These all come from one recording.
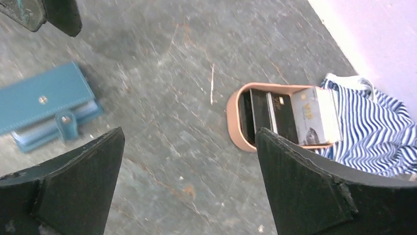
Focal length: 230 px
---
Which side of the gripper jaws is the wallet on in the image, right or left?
Left.
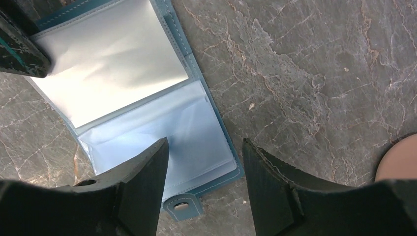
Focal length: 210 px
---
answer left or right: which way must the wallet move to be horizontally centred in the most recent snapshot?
Right.
